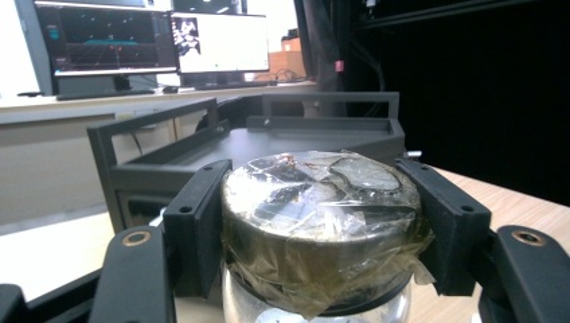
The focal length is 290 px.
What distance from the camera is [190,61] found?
5.819 ft

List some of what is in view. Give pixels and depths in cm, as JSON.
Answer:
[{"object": "lid", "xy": [321, 222], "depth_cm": 7.3}]

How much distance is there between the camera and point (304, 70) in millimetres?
2128

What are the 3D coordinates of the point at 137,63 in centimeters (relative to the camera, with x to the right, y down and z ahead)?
(-83.8, -55.8, 165.2)

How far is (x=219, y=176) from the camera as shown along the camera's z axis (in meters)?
0.093

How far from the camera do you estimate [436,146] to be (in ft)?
4.854

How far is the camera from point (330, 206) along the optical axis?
0.078 m

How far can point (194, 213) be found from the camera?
72 millimetres

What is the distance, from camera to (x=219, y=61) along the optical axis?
185.5 cm

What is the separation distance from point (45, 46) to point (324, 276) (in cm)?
193.1

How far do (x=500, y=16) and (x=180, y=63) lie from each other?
1.589 meters

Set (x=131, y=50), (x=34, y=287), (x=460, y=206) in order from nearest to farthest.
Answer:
(x=460, y=206) → (x=34, y=287) → (x=131, y=50)

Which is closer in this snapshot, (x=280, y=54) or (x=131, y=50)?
(x=131, y=50)

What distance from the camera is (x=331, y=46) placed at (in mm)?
1556

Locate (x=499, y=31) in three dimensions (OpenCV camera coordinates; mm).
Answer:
(832, -507, 1126)

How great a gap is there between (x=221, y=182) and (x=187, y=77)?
1919 millimetres

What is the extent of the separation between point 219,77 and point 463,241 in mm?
1996

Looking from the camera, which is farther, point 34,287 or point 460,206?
point 34,287
